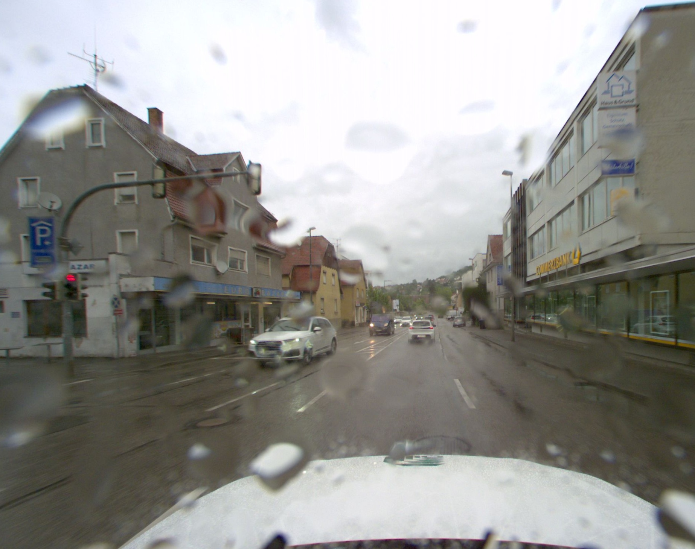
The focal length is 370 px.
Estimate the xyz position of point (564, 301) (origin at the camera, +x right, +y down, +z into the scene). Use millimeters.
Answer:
(12786, 1522, 19620)

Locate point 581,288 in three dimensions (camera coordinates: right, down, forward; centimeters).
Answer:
(1040, 55, 1481)

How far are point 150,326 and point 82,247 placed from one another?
5.99 metres

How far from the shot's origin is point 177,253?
66.7 feet

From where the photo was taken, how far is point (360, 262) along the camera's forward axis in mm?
60140

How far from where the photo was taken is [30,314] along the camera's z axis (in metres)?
18.2

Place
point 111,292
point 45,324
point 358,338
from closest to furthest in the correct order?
point 111,292
point 45,324
point 358,338

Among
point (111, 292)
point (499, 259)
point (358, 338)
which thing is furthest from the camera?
point (499, 259)

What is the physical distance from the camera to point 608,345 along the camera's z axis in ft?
41.5

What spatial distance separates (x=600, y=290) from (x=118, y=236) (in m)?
23.5

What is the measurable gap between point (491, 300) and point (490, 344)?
90.4ft

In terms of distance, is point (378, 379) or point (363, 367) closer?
point (378, 379)

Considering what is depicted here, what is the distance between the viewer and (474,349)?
17196 mm

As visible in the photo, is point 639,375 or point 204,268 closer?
point 639,375

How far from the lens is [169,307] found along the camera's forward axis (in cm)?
1973

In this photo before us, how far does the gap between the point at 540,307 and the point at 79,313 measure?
27.4 m

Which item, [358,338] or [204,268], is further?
[358,338]

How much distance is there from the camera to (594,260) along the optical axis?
1349 cm

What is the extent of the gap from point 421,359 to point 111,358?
42.0 feet

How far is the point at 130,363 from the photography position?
16658 mm

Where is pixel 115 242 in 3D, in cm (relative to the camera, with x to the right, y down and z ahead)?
(-1131, -142, 2079)

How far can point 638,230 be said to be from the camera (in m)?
10.2

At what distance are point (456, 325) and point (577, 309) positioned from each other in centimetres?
3338
